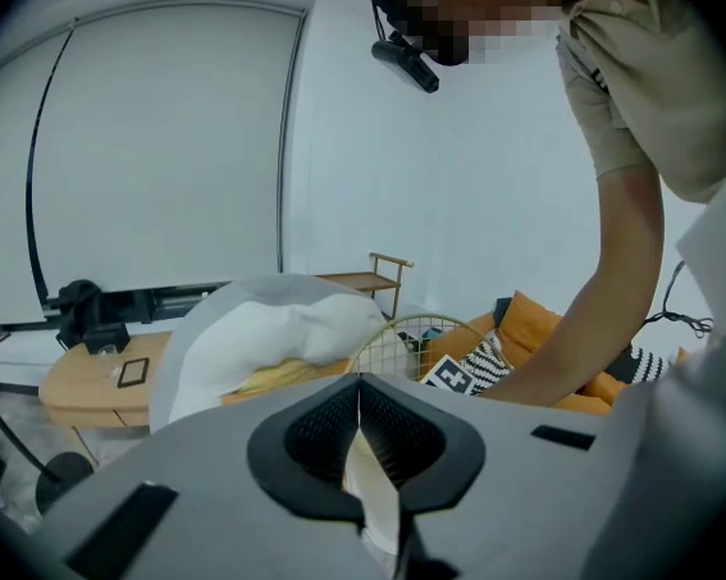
The range from the camera to point (193, 286) is 90.7 centimetres.
Of point (214, 168) and point (343, 129), the one with the larger depth is point (343, 129).
Seen from the camera, point (211, 288) lies at a depth of 96.7 centimetres.
Point (273, 133) has a depth from the camera of 83.8 centimetres.
